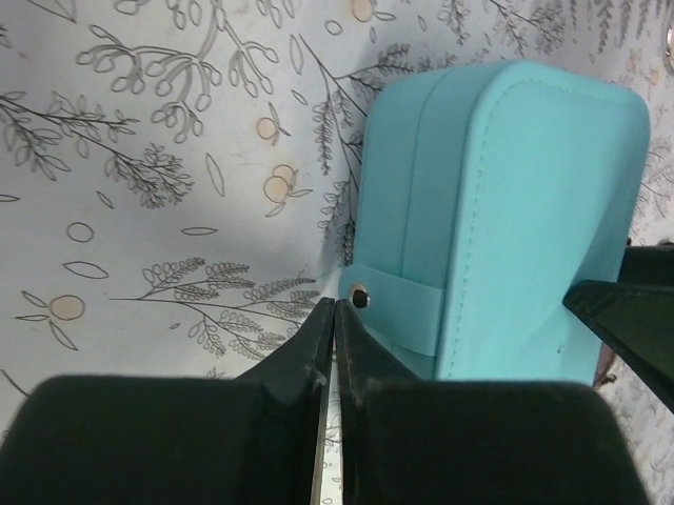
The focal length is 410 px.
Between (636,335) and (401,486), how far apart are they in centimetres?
15.6

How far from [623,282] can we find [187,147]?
0.190 m

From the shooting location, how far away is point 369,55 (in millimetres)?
146

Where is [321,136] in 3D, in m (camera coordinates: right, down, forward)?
(-0.006, -0.043, 0.145)

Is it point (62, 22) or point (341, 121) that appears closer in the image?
point (62, 22)

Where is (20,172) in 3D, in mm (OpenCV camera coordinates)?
(-82, -22, 104)

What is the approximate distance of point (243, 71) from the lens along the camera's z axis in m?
0.126

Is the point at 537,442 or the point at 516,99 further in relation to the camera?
the point at 516,99

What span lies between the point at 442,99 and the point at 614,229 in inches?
3.86

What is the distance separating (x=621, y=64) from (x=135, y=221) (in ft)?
0.873

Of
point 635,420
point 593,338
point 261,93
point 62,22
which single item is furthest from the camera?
point 635,420

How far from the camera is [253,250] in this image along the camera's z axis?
143 mm

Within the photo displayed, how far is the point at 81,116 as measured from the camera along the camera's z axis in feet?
0.353

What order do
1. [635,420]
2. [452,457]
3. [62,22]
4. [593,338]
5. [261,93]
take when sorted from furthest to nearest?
[635,420] > [593,338] > [261,93] > [62,22] > [452,457]

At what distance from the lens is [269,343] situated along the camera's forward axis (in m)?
0.157

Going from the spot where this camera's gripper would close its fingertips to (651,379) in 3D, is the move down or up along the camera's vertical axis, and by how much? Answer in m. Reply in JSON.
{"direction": "down", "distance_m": 0.025}

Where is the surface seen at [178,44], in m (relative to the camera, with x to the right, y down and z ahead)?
(-0.045, -0.061, 0.115)

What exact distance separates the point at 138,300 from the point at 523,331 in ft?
0.428

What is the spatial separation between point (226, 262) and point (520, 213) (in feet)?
0.318

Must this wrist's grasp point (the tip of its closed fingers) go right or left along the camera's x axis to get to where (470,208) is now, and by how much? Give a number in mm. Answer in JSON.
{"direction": "right", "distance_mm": 41}

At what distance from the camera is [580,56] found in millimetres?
209

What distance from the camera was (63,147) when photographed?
10.7 centimetres

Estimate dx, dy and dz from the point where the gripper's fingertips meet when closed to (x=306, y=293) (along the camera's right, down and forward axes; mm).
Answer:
(-9, -5, 11)

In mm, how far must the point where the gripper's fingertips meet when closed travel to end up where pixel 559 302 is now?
88

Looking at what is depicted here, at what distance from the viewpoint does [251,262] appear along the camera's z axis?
14.4 centimetres

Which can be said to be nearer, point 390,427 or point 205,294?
point 390,427

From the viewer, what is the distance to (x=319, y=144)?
0.478 ft
